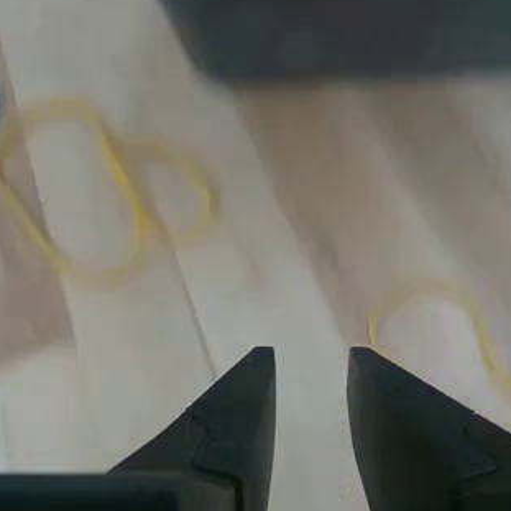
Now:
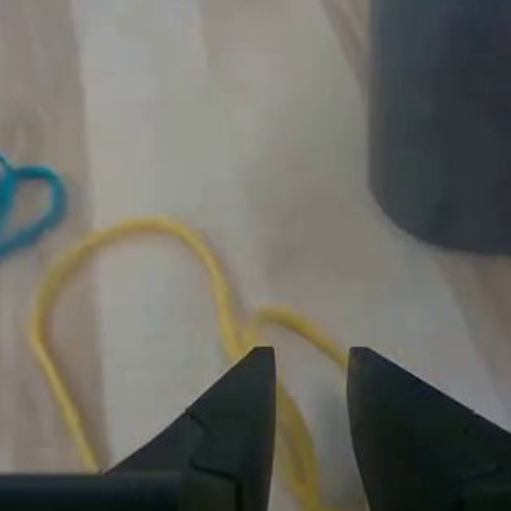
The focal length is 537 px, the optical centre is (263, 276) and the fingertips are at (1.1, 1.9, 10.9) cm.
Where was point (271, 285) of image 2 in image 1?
[137, 125]
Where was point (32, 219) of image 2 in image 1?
out of view
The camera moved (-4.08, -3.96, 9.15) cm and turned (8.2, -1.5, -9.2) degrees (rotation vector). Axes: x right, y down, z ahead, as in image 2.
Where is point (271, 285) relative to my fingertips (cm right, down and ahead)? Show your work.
Match in image 1: (137, 125)
Lens distortion: small
Corrected for the turn = (137, 125) rotated by (-8.2, 1.5, 9.2) degrees = (174, 189)
Parallax in x = 174 - 271 = -97 px
Pixels from centre = 174 - 263 = -89 px
Depth = (focal length × move right - pixels from centre × move ahead) / parallax = (537 × (-4.08) - (-89) × 9.15) / (-97) = (-2190.96 - (-814.35)) / (-97) = -1376.61 / (-97) = 14.2 cm
Right of the camera = (x - centre x) × depth / focal length = (271 - 263) × 14.2 / 537 = 0.2 cm
Down from the camera = (y - centre y) × depth / focal length = (285 - 276) × 14.2 / 537 = 0.2 cm
From the fingertips = (right, down, depth) - fingertips = (0.2, 0.2, 14.2) - (1.1, 1.9, 10.9) = (-0.9, -1.7, 3.3) cm
Is that point where the fingertips would close? no
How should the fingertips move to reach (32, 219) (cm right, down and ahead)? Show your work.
Match in image 1: out of view, so can't triangulate
Depth ≈ 15.3 cm
Right of the camera = (x - centre x) × depth / focal length = (32 - 263) × 15.3 / 537 = -6.6 cm
Down from the camera = (y - centre y) × depth / focal length = (219 - 276) × 15.3 / 537 = -1.6 cm
From the fingertips = (right, down, depth) - fingertips = (-6.6, -1.6, 15.3) - (1.1, 1.9, 10.9) = (-7.7, -3.5, 4.4) cm
Is that point where the fingertips would close? no
